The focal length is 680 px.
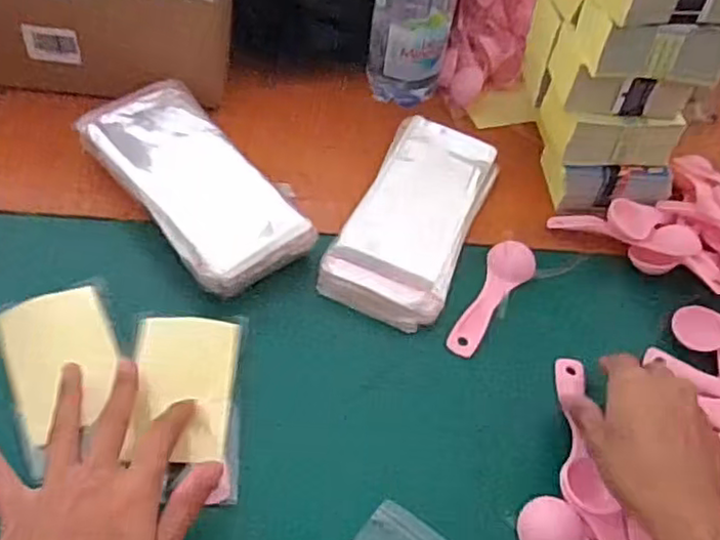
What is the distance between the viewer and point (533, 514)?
393mm

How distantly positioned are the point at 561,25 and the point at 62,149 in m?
0.407

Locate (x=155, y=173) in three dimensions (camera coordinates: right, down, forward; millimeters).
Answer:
(-144, -67, 475)

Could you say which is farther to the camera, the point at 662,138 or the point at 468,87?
the point at 468,87

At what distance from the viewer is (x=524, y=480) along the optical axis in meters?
0.412

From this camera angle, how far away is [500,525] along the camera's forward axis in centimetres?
39.2

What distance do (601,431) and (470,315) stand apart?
0.441 ft

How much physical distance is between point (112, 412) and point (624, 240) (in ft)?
1.264

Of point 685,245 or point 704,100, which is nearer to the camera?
point 685,245

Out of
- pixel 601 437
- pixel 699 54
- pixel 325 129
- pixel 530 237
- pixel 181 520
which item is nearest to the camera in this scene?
pixel 181 520

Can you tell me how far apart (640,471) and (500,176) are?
0.972 ft

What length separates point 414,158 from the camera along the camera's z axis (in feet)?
1.792

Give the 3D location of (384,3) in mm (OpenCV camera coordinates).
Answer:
(20, -215, 546)

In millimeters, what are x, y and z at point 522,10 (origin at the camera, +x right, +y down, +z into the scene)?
(147, -234, 612)

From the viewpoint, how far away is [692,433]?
347 mm

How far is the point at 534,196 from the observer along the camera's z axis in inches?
22.43

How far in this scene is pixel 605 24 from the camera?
0.470m

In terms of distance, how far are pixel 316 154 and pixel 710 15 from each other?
0.305m

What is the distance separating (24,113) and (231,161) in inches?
7.73

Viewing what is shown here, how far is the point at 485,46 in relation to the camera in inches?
24.17

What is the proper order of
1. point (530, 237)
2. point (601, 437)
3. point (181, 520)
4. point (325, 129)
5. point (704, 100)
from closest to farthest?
point (181, 520) → point (601, 437) → point (530, 237) → point (325, 129) → point (704, 100)

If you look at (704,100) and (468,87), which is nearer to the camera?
(468,87)

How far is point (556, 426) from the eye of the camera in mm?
431
